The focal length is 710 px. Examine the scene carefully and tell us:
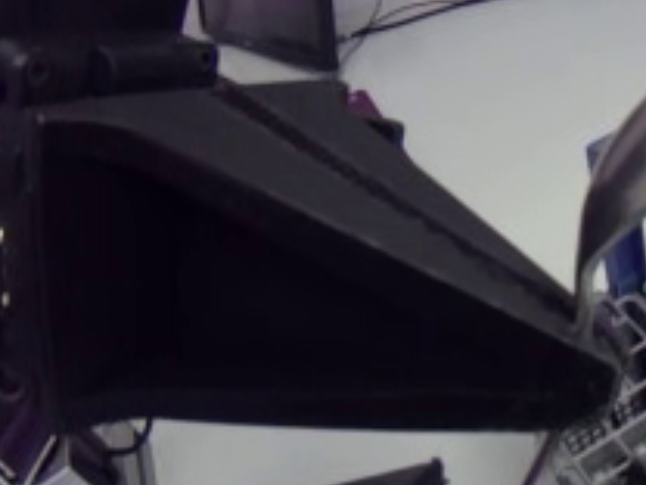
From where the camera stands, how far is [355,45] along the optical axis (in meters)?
1.04

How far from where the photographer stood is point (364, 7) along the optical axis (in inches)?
46.56

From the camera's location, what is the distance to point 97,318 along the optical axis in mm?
106

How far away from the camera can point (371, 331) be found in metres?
0.10

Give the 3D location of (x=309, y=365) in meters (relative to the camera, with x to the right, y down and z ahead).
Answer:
(-0.002, 0.018, 0.102)

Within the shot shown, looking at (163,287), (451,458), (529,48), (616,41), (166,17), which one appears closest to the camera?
(163,287)

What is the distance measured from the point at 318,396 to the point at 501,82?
28.45 inches

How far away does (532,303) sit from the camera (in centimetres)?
8.9

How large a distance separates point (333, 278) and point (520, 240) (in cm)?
47.4

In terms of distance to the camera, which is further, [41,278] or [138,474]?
[138,474]

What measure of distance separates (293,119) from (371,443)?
37.8cm

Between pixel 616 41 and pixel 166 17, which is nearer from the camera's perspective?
pixel 166 17

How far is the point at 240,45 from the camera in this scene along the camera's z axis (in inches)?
49.61

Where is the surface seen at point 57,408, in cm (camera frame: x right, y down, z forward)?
(-4.3, 2.4, 10.4)

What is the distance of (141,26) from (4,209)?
5.3 centimetres

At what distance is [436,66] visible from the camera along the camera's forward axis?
2.839ft

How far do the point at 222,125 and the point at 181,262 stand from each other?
22mm

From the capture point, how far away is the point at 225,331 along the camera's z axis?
110 millimetres

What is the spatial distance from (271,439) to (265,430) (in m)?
0.01

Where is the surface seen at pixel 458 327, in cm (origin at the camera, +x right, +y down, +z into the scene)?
(1.7, 1.1, 8.7)

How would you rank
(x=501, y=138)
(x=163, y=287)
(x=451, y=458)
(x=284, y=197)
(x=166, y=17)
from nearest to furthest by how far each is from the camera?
(x=284, y=197) < (x=163, y=287) < (x=166, y=17) < (x=451, y=458) < (x=501, y=138)

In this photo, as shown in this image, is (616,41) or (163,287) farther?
(616,41)

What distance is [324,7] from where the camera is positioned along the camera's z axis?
93.0 cm
